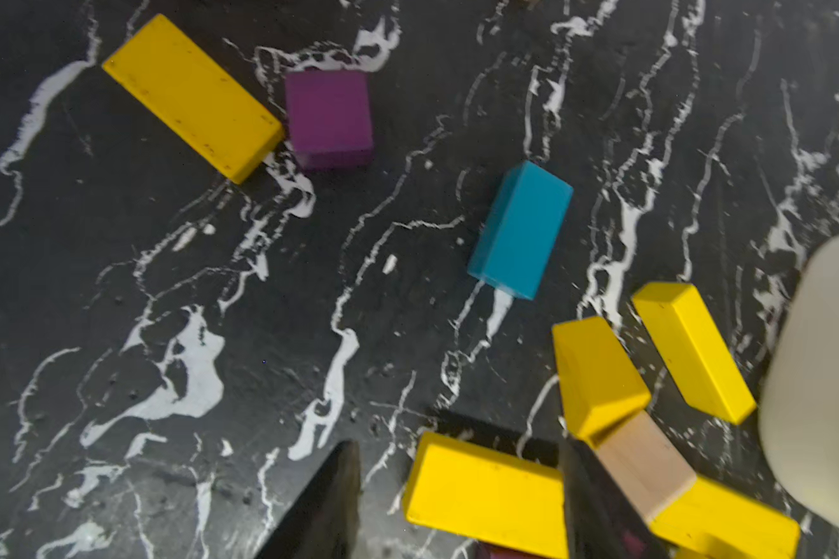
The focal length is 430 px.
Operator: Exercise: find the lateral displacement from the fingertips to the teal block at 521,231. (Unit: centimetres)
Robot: Right by 2.4 centimetres.
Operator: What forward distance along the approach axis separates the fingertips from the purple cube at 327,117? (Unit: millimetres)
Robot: 97 millimetres.
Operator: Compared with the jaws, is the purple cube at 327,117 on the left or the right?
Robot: Left.
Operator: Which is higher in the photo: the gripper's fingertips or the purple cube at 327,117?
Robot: The purple cube at 327,117.
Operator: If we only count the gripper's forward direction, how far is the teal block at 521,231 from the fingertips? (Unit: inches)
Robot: 3.7 inches.
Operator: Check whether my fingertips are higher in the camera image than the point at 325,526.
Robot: Yes.
